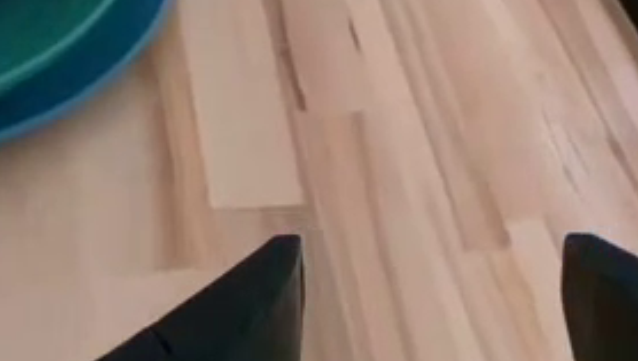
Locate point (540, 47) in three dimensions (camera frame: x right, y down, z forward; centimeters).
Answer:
(13.4, -8.0, 43.4)

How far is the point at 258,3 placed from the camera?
1.290 feet

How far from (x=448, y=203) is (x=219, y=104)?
0.118 meters

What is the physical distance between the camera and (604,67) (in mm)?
439

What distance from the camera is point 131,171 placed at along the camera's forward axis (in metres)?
0.319

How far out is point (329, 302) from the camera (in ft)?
1.019

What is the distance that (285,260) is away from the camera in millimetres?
94

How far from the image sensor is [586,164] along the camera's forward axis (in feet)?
1.283

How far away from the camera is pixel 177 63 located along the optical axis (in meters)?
0.357

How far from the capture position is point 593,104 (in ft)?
1.372

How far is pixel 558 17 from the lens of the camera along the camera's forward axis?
0.454 meters

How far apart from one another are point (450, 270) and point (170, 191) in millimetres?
127

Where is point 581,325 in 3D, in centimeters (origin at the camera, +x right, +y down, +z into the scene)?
(3.5, 1.9, 9.7)

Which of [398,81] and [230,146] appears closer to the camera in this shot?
[230,146]

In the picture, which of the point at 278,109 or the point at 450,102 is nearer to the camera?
the point at 278,109

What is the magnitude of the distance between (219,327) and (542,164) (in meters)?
0.334

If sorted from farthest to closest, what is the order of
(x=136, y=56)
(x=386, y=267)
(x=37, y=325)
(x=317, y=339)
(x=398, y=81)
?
(x=398, y=81)
(x=136, y=56)
(x=386, y=267)
(x=317, y=339)
(x=37, y=325)

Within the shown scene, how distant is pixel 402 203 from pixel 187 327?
0.906 ft

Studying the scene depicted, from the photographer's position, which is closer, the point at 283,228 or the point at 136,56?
the point at 283,228

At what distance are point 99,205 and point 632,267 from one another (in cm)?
25.1

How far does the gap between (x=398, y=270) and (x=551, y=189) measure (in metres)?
0.103

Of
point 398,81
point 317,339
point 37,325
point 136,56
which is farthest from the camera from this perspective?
point 398,81

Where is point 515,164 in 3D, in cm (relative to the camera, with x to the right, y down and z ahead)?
(10.2, -0.9, 37.8)
